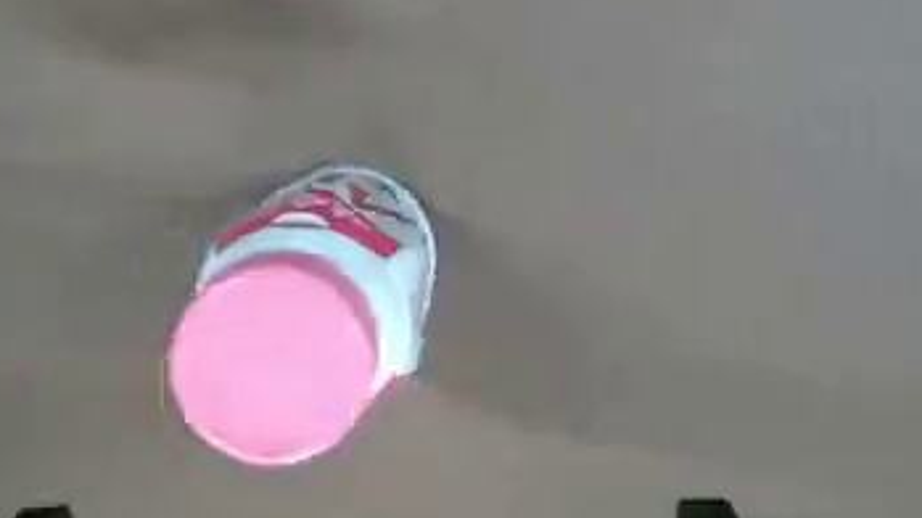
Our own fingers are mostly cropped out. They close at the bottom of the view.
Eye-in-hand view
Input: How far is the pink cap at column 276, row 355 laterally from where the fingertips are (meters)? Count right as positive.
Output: -0.022
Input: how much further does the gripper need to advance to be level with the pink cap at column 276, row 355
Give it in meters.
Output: 0.034
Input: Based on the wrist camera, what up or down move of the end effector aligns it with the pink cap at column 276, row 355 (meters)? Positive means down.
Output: -0.013
